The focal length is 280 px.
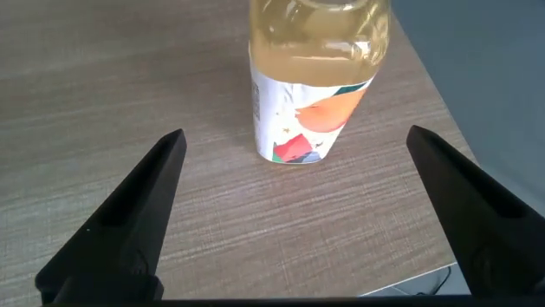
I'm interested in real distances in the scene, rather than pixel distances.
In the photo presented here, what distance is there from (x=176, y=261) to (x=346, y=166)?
0.164m

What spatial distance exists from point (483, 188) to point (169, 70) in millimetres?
283

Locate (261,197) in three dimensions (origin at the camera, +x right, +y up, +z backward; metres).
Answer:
(-0.010, -0.037, -0.243)

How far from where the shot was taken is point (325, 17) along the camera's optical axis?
0.117 metres

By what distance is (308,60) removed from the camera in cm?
12.1

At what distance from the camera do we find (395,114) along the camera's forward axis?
29.1cm

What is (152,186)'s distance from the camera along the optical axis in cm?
8.7

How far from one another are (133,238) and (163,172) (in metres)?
0.028

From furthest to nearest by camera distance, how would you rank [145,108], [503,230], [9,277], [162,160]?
1. [145,108]
2. [9,277]
3. [162,160]
4. [503,230]

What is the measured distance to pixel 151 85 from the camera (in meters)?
0.281

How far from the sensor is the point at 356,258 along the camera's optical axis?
0.227 m

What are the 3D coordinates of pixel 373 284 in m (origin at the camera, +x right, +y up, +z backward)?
(0.078, -0.102, -0.220)

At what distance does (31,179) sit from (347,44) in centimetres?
26.5

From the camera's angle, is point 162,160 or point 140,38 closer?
point 162,160

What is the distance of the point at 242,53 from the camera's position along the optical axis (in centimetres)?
30.7

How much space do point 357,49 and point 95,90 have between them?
0.258m

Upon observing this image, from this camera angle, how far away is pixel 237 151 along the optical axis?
0.848 feet

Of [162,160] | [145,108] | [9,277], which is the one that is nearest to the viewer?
[162,160]

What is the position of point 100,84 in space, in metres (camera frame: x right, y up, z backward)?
(-0.169, 0.068, -0.277)

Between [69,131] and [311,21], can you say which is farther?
[69,131]

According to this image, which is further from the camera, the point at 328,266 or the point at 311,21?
the point at 328,266

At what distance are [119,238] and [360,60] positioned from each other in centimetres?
11.1

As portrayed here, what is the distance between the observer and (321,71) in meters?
0.124
